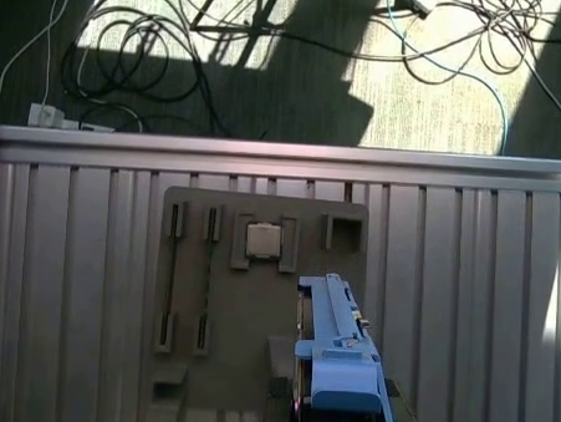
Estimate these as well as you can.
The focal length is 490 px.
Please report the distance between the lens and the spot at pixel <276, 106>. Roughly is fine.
Somewhere near 137 cm.
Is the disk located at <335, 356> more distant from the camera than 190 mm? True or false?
false
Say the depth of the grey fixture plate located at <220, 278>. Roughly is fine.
Somewhere near 50 cm.
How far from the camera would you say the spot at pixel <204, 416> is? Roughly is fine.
50 cm.
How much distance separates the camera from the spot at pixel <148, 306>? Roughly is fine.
I'd estimate 51 cm.
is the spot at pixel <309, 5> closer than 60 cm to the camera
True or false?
false
